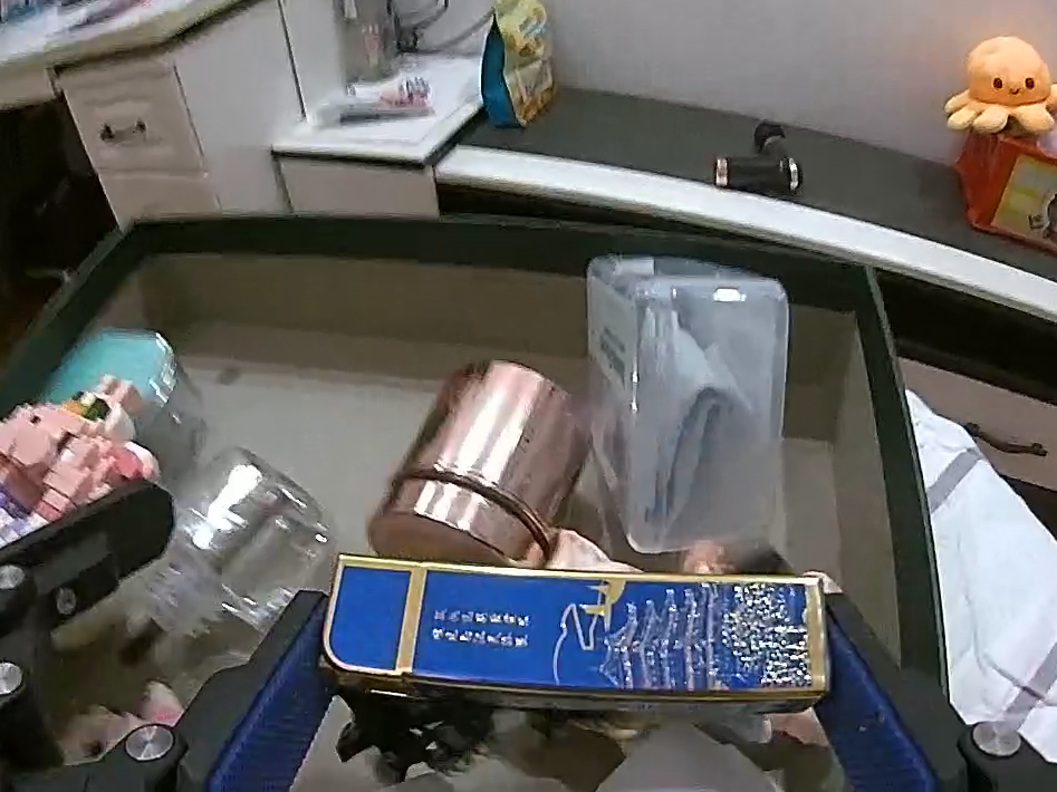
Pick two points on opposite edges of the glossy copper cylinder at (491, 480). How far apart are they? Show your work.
Actual span: about 4.2 cm
Opposite edges: (415, 441), (557, 515)
Apparent span = sqrt((557 - 415)^2 + (515 - 441)^2) = 160 px
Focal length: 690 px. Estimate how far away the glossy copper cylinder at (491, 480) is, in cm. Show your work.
Depth = focal length * actual span / apparent span = 690 * 4.2 / 160 = 18.1 cm
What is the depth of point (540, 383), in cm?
18.6
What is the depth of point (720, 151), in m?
1.002
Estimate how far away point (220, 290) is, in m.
0.249
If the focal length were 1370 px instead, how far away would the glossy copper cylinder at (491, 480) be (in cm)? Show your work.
Depth = focal length * actual span / apparent span = 1370 * 4.2 / 160 = 36.0 cm
